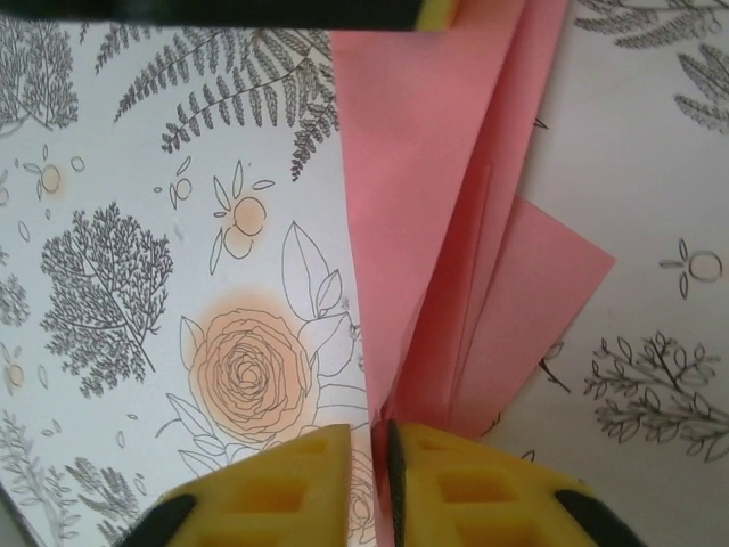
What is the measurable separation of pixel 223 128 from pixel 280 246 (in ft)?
0.125

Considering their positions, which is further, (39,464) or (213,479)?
(39,464)

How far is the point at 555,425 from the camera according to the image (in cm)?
9.6

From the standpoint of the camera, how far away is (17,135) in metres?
0.155

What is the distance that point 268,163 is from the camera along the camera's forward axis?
0.119 meters

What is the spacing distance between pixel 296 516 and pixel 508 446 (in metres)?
0.059

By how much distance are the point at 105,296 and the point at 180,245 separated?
0.116ft

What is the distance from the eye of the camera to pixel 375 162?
107mm

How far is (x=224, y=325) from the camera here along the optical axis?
126 mm

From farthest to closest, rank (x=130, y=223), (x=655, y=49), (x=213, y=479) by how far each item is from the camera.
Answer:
(x=130, y=223)
(x=655, y=49)
(x=213, y=479)

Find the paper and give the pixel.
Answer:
(444,205)

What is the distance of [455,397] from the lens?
4.03 inches

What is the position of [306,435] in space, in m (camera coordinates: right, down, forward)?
(-0.011, 0.030, 0.082)

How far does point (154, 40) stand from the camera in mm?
132

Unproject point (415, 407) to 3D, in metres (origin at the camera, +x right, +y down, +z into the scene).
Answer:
(0.011, 0.031, 0.104)

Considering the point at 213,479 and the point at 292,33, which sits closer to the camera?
the point at 213,479

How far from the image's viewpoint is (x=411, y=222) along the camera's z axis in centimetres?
10.4

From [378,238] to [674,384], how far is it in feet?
0.227
